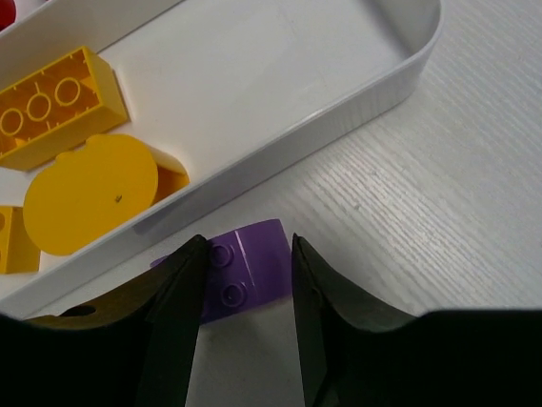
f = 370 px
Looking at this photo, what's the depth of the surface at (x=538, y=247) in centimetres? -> about 14.4 centimeters
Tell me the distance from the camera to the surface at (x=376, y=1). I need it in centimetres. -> about 16.0 centimeters
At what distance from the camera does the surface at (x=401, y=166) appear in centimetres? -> about 15.7 centimeters
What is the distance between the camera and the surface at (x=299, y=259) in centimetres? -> about 11.8 centimeters
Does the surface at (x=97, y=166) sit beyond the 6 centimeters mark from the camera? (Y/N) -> Y
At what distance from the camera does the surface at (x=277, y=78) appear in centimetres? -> about 16.9 centimeters
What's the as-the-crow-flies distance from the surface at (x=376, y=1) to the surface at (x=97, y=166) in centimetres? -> about 13.6 centimeters
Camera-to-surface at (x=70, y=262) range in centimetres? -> about 13.7 centimeters
